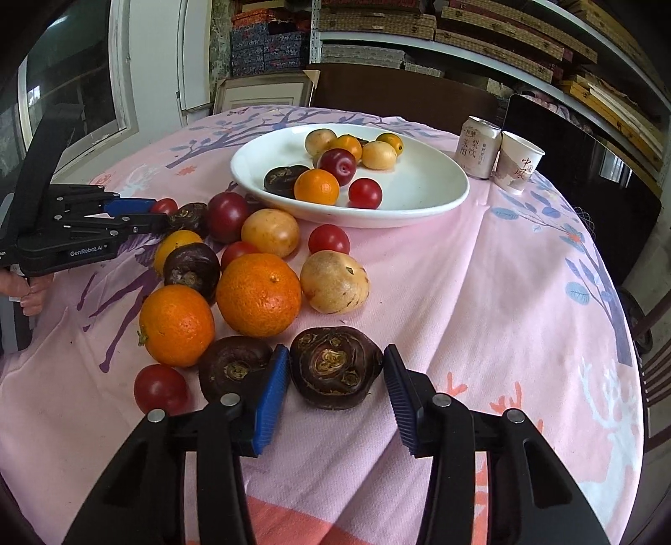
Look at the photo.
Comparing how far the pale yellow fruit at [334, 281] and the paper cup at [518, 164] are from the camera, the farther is the paper cup.
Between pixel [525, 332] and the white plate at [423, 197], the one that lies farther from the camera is the white plate at [423, 197].
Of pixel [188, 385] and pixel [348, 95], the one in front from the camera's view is pixel [188, 385].
